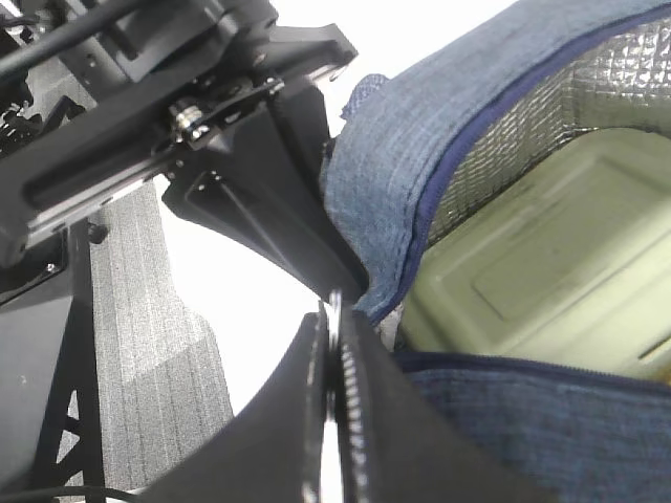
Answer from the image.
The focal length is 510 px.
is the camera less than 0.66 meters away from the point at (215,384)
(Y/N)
N
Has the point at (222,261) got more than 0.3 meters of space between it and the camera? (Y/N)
Y
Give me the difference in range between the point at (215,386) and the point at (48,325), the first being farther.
From the viewpoint, the point at (215,386) is farther than the point at (48,325) by approximately 0.79 meters.
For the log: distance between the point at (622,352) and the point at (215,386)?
Straight-line distance, the point at (622,352) to the point at (215,386): 1.13 meters.
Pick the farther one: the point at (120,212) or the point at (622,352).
Out of the point at (120,212) and the point at (622,352), the one further from the camera is the point at (120,212).
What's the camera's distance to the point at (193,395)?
The camera is separated from the point at (193,395) by 1.24 meters.
